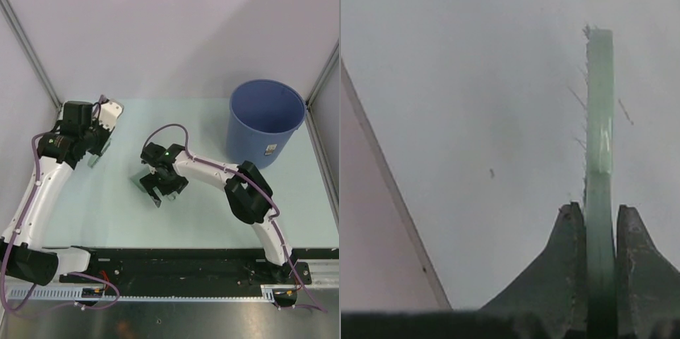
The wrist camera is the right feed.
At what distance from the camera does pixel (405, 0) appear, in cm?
51.5 centimeters.

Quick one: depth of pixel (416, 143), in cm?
52.6 centimeters.

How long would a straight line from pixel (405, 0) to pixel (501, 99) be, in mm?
142 millimeters.

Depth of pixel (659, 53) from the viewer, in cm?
39.5 centimeters.

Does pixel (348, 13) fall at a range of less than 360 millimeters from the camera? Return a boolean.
False

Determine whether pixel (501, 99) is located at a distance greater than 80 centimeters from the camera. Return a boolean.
False

